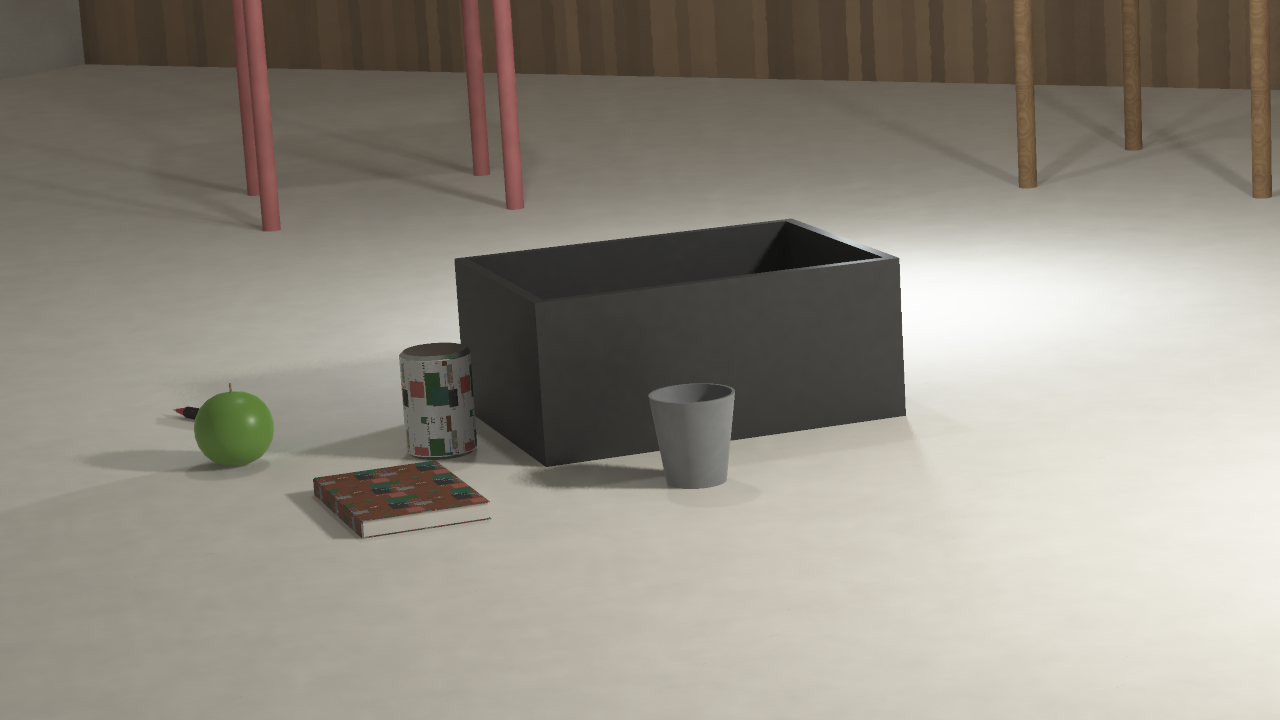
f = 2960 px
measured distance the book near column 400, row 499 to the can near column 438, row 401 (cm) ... 22
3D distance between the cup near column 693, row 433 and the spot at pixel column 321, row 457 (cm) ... 45
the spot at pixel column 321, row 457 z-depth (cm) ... 310
